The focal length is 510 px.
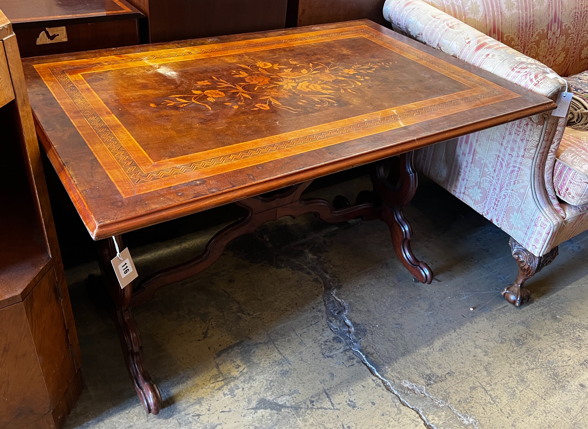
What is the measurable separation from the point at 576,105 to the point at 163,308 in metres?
1.77

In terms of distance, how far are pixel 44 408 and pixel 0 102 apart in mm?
778

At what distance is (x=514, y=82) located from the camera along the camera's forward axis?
1.65 meters

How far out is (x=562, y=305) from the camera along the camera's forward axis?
1.97 metres

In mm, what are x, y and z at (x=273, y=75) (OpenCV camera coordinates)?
(-62, -417, 1530)

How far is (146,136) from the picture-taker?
1168mm

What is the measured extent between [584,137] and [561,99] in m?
0.37

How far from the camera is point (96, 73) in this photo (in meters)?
1.40

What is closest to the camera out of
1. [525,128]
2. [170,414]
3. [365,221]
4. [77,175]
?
[77,175]

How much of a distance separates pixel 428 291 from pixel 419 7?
1.10m

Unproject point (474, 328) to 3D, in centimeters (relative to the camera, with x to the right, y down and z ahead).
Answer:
(65, 41, 183)

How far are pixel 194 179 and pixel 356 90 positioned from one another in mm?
660

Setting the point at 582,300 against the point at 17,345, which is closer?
the point at 17,345

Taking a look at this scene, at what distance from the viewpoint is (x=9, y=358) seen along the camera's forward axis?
1.17 m

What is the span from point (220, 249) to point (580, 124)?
1466 mm

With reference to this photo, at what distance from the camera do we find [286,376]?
1.59m

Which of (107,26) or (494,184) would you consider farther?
(494,184)

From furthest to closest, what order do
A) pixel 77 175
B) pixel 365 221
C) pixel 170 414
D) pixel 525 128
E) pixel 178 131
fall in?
pixel 365 221 → pixel 525 128 → pixel 170 414 → pixel 178 131 → pixel 77 175

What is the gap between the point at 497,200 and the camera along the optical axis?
1890mm

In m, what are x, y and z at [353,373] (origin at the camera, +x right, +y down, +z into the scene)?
(0.19, 0.50, 1.62)

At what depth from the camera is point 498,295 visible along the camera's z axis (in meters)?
1.98

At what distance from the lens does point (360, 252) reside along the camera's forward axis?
2.12m
